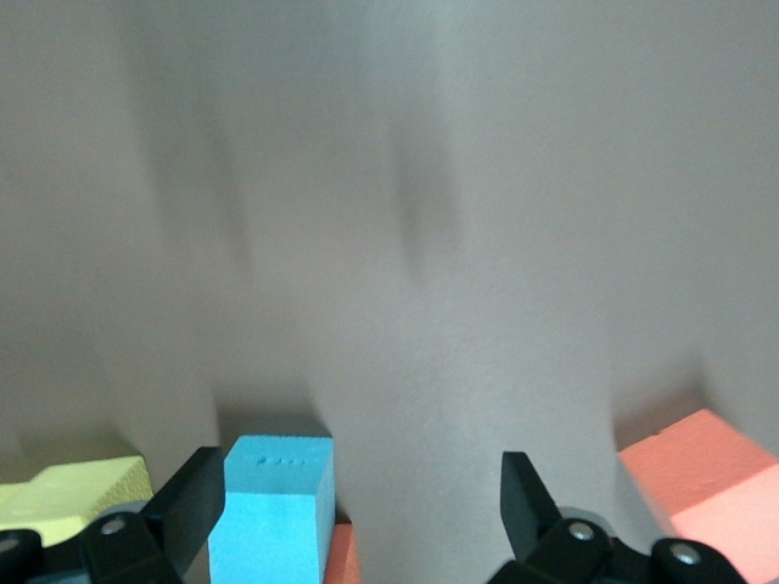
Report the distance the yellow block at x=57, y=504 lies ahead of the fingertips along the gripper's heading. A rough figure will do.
approximately 9 centimeters
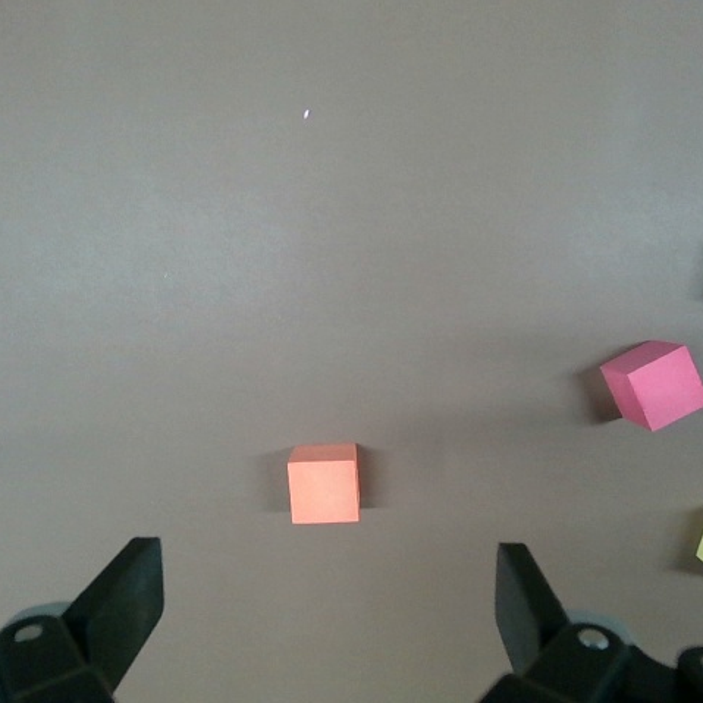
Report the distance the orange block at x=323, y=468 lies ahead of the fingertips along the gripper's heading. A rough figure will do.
approximately 36 centimeters
